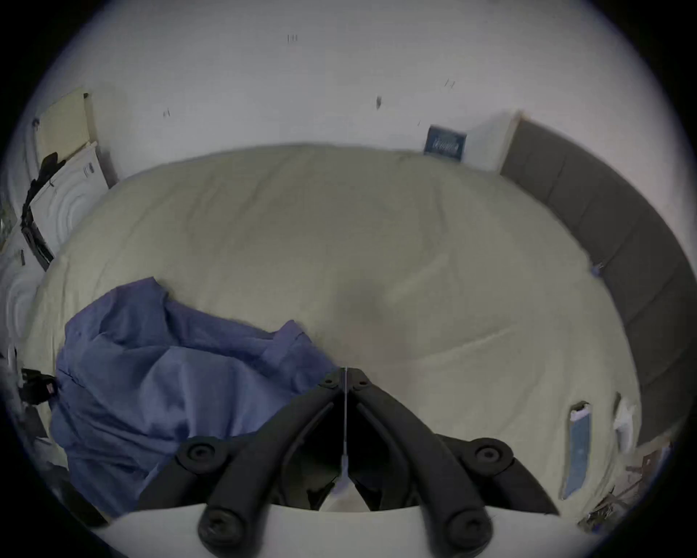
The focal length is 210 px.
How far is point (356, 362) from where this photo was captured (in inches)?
6.27

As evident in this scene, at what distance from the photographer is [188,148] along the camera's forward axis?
25.57 inches

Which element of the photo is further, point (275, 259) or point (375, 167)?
point (375, 167)

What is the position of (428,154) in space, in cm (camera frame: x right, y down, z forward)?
(20.6, -32.2, 44.5)

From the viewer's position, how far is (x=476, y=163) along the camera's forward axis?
44.4cm

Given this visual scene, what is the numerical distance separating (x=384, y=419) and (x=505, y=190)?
0.514 metres

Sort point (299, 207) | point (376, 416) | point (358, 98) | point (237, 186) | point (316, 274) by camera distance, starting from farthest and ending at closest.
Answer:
1. point (358, 98)
2. point (237, 186)
3. point (299, 207)
4. point (316, 274)
5. point (376, 416)

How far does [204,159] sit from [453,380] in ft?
2.517

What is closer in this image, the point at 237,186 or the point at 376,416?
the point at 376,416

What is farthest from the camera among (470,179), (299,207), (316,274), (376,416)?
(470,179)

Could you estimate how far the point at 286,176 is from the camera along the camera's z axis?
0.336 metres

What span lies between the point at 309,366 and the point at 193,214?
319mm

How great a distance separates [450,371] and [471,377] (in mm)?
22

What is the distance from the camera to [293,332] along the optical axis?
0.166 m

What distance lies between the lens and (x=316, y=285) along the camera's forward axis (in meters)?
0.201

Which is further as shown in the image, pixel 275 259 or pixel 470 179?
pixel 470 179

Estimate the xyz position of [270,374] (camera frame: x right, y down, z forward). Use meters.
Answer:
(-0.063, 0.077, 0.149)

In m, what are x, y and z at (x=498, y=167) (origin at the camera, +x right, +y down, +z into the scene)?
(0.454, -0.338, 0.455)

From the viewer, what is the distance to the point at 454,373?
152 millimetres

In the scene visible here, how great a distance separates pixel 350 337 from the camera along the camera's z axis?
172 millimetres

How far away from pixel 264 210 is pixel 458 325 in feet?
0.939

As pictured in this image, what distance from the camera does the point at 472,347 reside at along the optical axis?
16.4cm

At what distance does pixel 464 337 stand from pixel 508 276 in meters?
0.117
